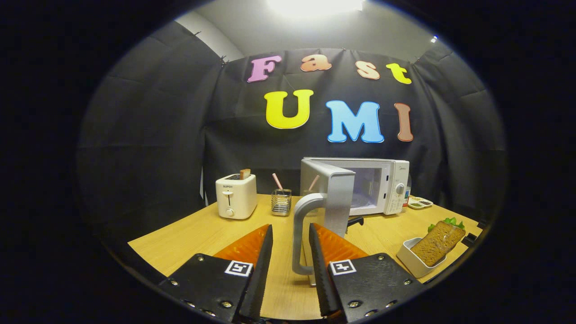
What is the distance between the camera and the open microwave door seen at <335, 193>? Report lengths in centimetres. Looks like 16.1 centimetres.
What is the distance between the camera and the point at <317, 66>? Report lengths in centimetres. Looks like 81.2 centimetres.
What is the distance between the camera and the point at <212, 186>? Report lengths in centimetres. Looks like 93.2 centimetres.
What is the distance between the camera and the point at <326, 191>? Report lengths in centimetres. Looks like 16.7 centimetres.
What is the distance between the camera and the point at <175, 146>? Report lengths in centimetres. Looks like 67.0 centimetres.
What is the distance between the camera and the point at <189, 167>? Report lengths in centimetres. Looks like 78.9 centimetres.
